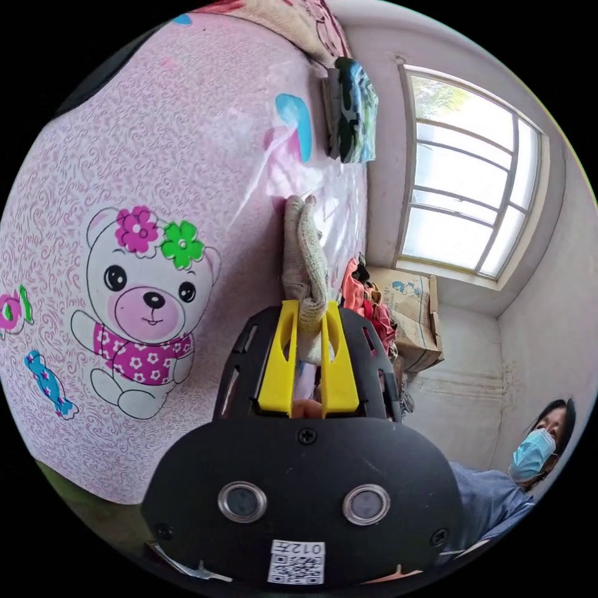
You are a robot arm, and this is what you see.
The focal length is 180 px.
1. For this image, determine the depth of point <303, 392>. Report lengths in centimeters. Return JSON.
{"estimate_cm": 60.9}
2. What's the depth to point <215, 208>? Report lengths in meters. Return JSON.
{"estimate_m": 0.141}
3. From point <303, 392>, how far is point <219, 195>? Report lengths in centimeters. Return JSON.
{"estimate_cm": 64.6}
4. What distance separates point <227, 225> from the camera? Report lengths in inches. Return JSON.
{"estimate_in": 6.3}
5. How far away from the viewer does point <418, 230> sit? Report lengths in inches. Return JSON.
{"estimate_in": 84.6}
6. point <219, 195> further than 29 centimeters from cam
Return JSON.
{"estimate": false}
